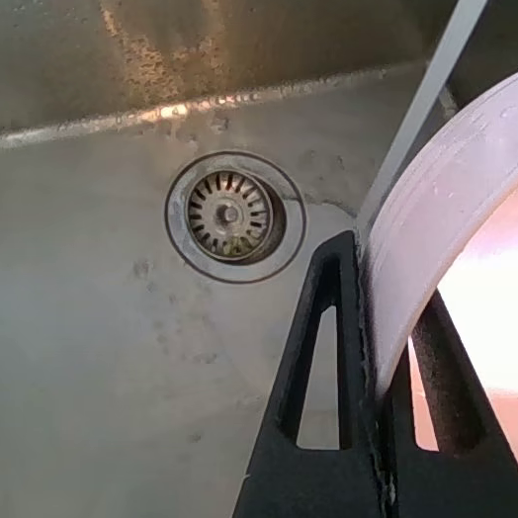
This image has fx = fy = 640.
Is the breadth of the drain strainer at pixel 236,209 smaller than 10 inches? yes
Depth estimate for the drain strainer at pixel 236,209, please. The drain strainer at pixel 236,209 lies at roughly 21.1 inches from the camera.
